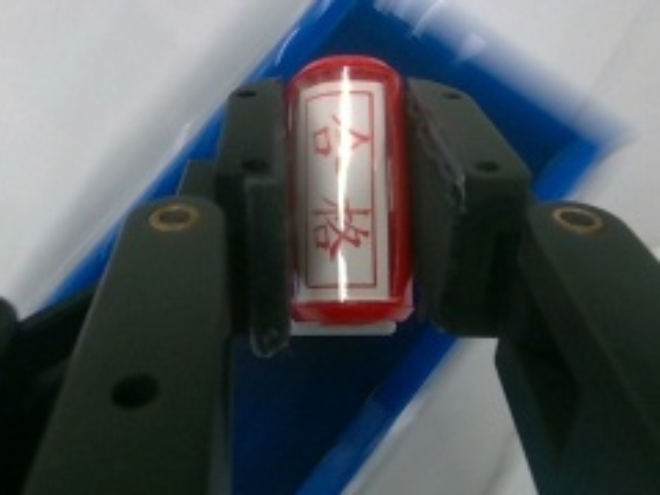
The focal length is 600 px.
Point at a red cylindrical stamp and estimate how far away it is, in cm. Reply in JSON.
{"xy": [345, 94], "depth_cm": 10.6}
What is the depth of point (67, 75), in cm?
18.0
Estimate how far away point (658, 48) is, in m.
0.168
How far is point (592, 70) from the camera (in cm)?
16.8
